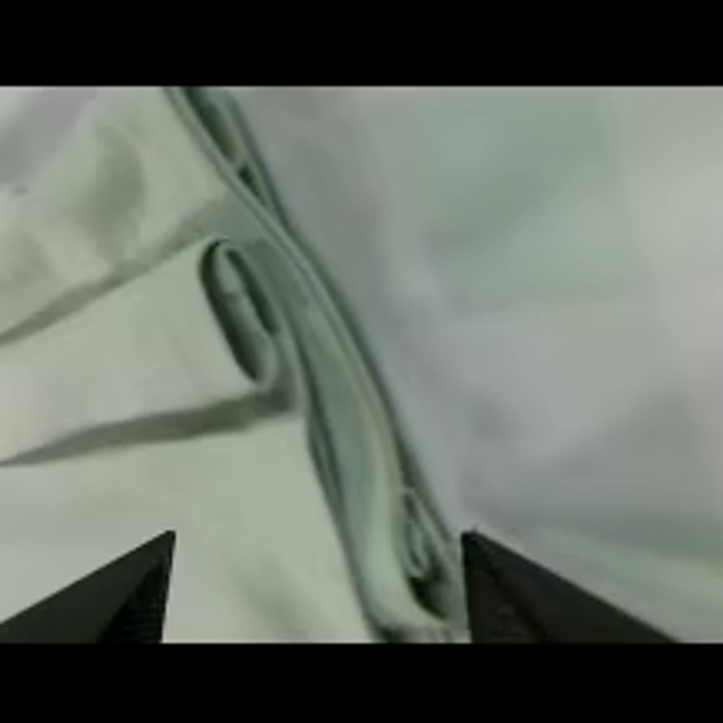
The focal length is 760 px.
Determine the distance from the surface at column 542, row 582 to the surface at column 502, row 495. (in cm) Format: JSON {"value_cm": 2.6}
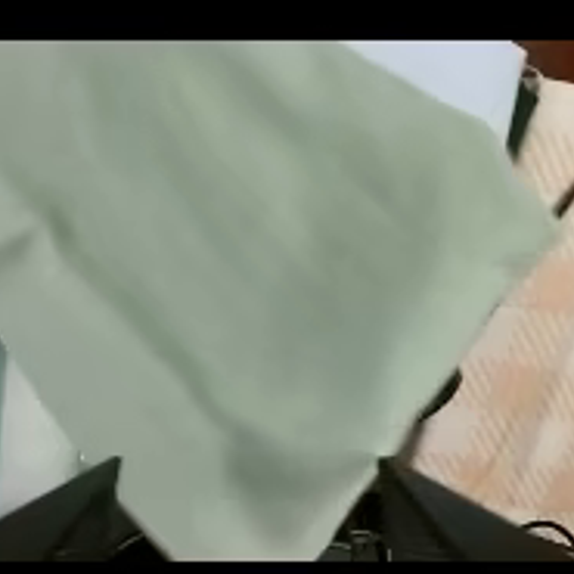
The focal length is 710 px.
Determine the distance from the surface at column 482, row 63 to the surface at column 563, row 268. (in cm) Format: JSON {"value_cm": 13.9}
